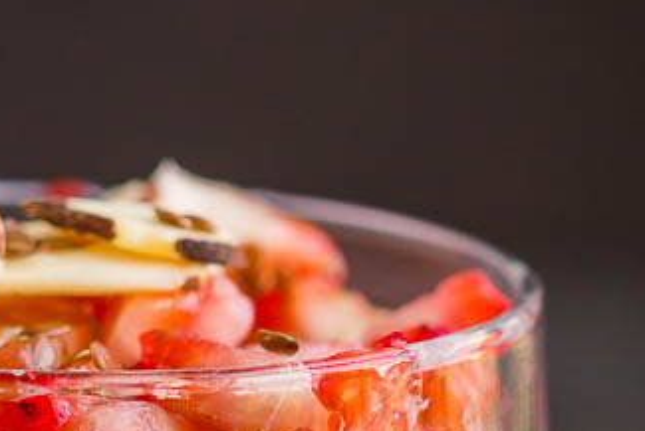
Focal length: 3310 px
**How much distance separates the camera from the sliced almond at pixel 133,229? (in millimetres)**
287mm.

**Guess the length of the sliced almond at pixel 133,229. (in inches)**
Roughly 0.8in.

